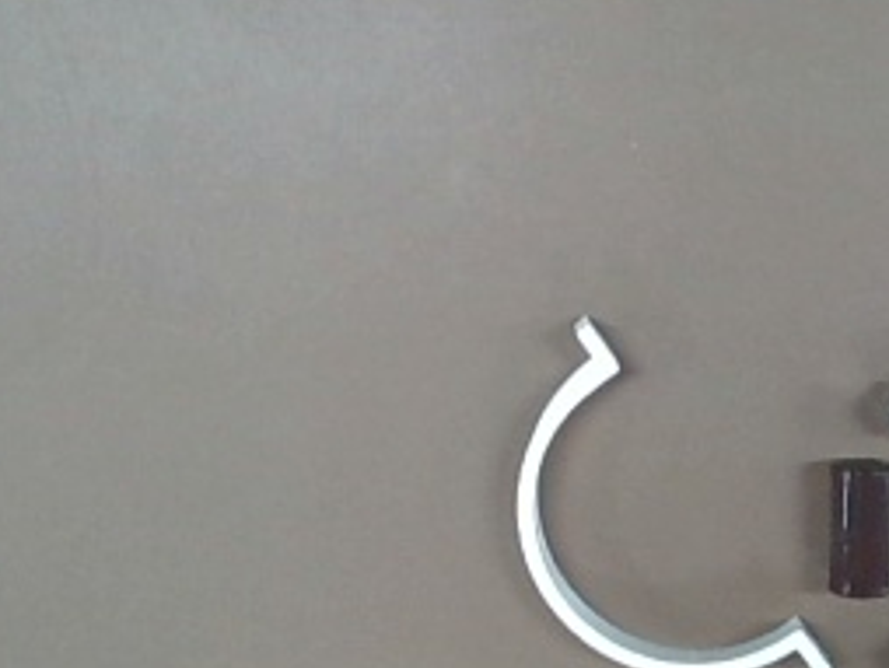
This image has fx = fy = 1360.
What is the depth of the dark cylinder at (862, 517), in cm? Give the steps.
Real span: about 6.3 cm
Opposite edges: (862, 459), (862, 596)
Span in the image = 596 - 459 = 137 px
Depth = focal length * real span / span in the image = 1360 * 6.3 / 137 = 62.5 cm
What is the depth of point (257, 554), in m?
0.653
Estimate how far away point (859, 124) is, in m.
0.617
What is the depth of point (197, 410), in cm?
64.3
